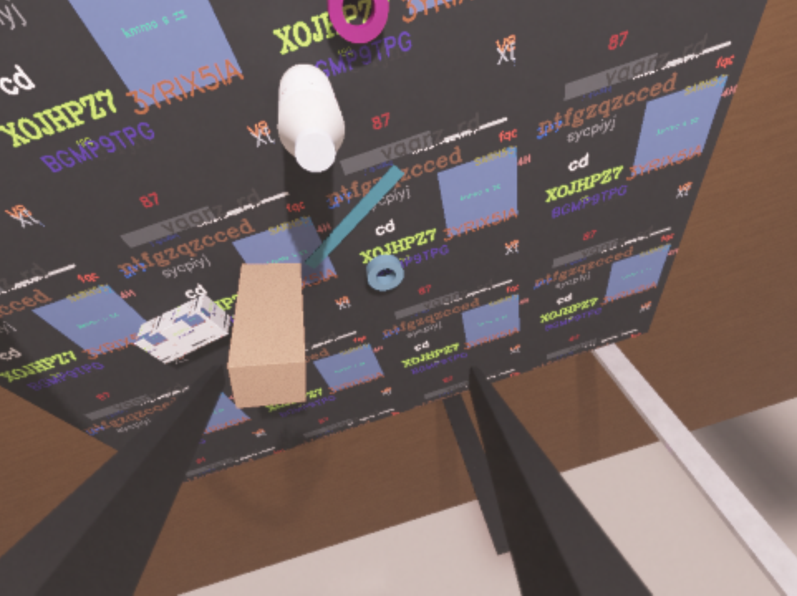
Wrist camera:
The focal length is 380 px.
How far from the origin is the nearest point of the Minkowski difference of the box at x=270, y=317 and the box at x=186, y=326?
around 36 mm

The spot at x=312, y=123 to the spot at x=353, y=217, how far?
around 230 mm

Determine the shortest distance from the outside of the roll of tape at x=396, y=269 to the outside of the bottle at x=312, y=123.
around 219 mm

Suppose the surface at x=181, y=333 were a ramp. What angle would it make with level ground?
around 1°

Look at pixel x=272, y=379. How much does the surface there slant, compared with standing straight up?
around 90°

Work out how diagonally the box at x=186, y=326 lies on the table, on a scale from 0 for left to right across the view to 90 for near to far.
around 22°

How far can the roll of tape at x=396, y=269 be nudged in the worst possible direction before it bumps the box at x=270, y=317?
around 100 mm

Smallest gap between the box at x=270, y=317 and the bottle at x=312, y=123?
around 205 mm

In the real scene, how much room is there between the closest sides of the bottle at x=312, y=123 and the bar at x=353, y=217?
around 106 mm

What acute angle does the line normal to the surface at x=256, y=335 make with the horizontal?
around 0°

